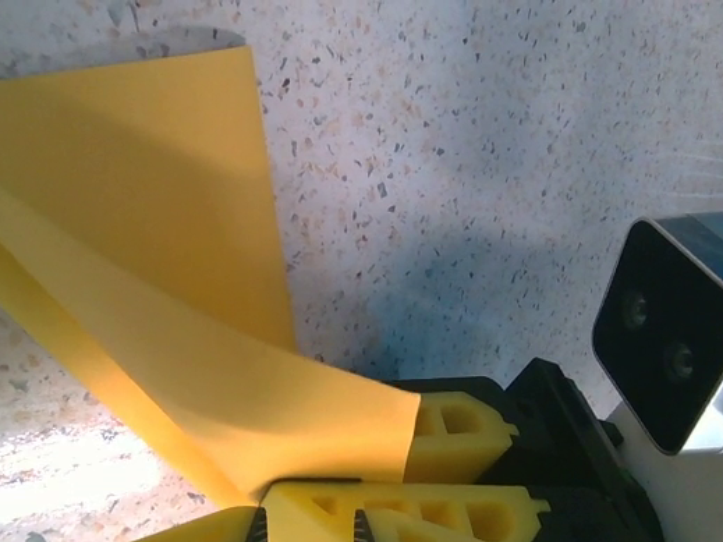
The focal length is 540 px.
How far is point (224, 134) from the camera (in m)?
0.12
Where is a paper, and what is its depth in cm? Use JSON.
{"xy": [110, 191], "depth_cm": 10.3}
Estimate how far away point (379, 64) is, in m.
0.14
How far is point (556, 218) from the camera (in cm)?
23.8
